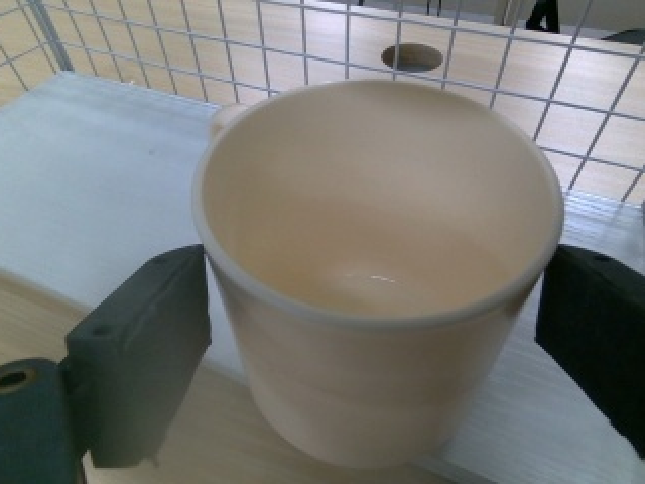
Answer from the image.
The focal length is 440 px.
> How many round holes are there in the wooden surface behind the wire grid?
One
> Quick one: depth of the cream mug at (375, 263)? Use a full sentence.
From the lens, the cream mug at (375, 263) is about 173mm away.
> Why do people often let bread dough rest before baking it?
Resting gives the yeast time to make gas, so the dough rises and the bread turns out lighter.
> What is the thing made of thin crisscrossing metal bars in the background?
A wire mesh panel
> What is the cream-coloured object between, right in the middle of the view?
It is between the two dark gripper fingers.
